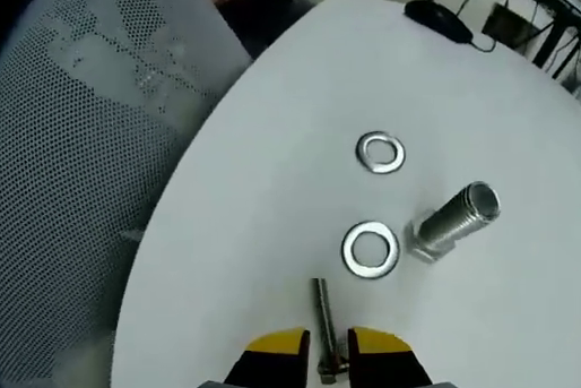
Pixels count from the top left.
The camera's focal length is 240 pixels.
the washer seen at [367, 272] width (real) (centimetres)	4
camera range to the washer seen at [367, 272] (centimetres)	14
